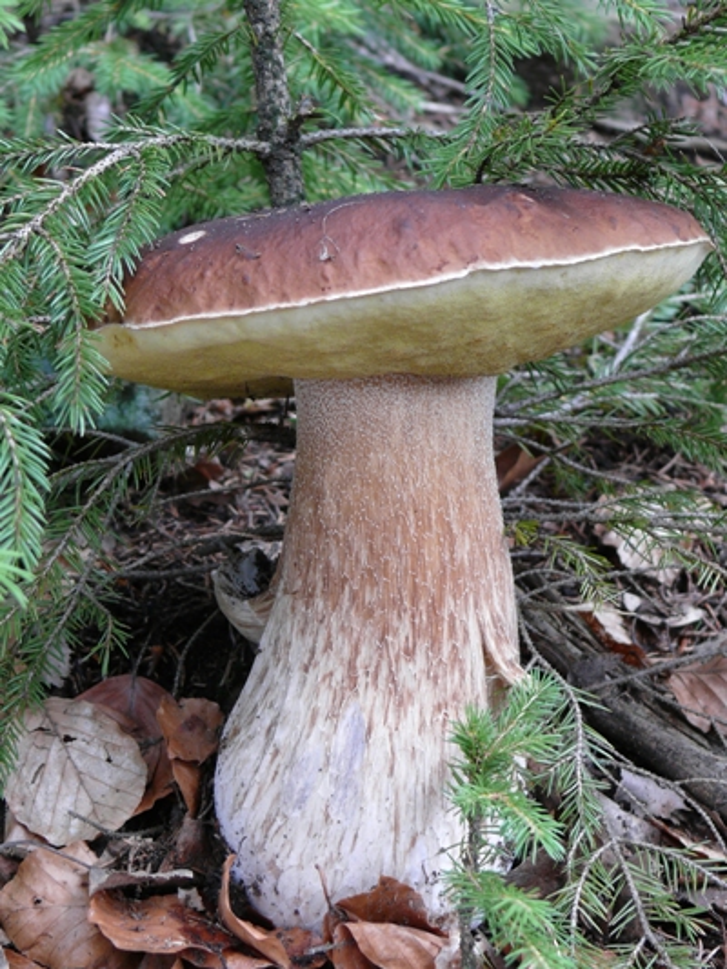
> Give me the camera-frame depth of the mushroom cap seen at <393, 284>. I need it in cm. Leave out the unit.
35.3
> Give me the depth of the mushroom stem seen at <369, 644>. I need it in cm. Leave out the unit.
43.3
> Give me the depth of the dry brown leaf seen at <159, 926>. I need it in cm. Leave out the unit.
42.4
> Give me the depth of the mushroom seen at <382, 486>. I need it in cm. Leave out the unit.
43.4
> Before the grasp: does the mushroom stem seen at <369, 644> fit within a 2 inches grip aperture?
no
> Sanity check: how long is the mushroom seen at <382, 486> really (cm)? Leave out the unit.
23.8
